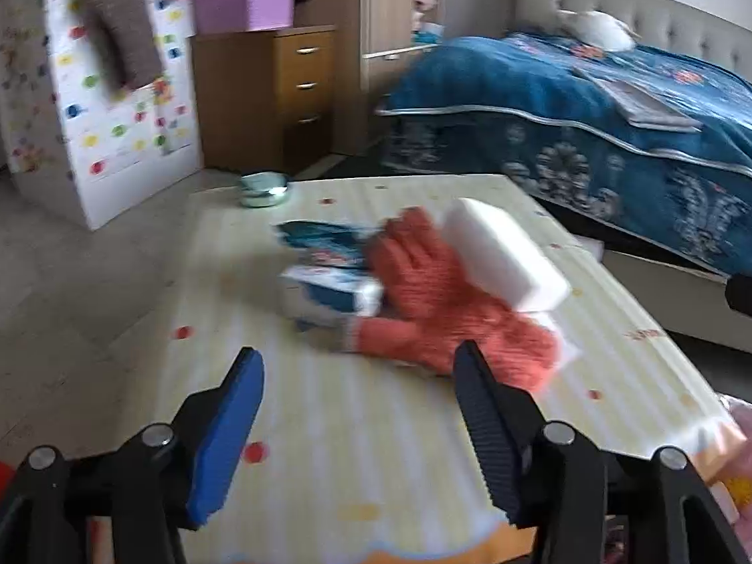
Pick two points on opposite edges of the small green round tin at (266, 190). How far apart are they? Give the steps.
Actual size ≈ 5.7 cm
Opposite edges: (239, 190), (287, 190)
Apparent size = 287 - 239 = 48 px
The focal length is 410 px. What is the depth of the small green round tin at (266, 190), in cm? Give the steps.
Depth = focal length × actual size / apparent size = 410 × 5.7 / 48 = 48.7 cm
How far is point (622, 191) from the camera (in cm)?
58.8
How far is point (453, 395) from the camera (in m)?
0.256
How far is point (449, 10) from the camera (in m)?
2.257
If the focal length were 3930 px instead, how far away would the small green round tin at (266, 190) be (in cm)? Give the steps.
Depth = focal length × actual size / apparent size = 3930 × 5.7 / 48 = 466.7 cm
